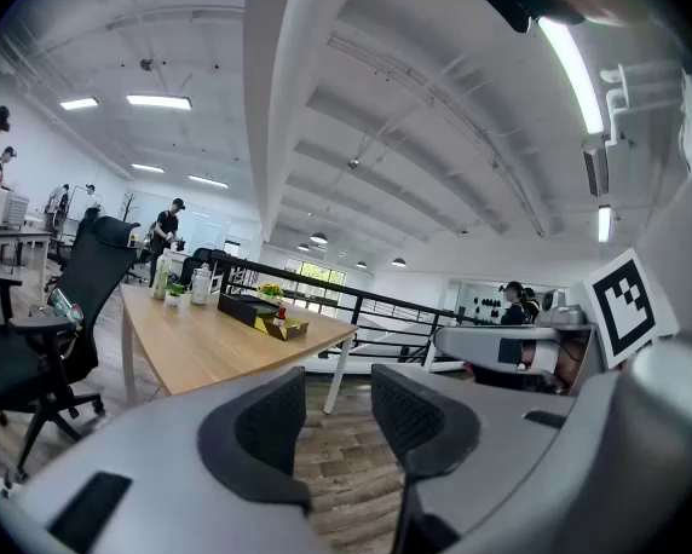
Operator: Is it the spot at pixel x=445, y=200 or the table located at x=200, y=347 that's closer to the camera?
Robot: The table located at x=200, y=347.
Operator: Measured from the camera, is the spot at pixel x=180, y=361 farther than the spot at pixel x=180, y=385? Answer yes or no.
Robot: Yes.
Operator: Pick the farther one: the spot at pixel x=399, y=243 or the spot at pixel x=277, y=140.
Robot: The spot at pixel x=399, y=243.
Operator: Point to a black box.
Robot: x=243, y=309
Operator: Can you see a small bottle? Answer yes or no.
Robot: Yes.
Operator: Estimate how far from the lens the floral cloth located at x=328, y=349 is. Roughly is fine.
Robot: No floral cloth in view.
